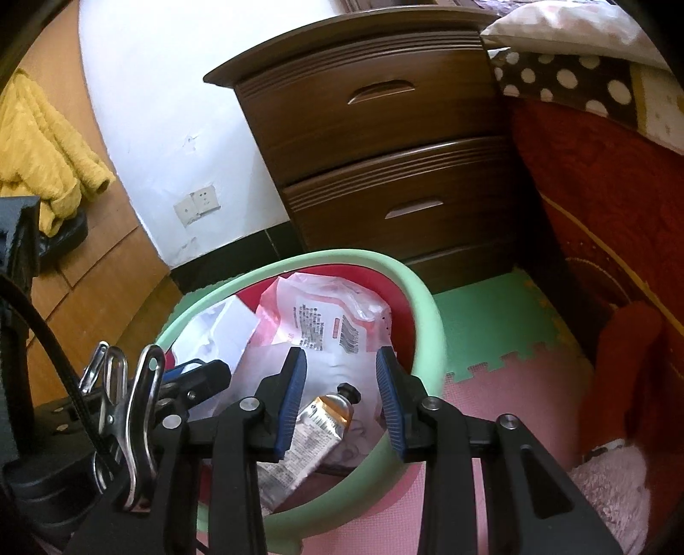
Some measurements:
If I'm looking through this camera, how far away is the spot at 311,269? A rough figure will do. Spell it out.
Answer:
Twenty-six centimetres.
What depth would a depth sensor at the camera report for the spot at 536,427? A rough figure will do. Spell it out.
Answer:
Twenty-five centimetres.
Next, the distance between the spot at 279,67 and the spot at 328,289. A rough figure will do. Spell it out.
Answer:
Thirty-three centimetres.
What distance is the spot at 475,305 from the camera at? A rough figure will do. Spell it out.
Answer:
Forty-six centimetres.
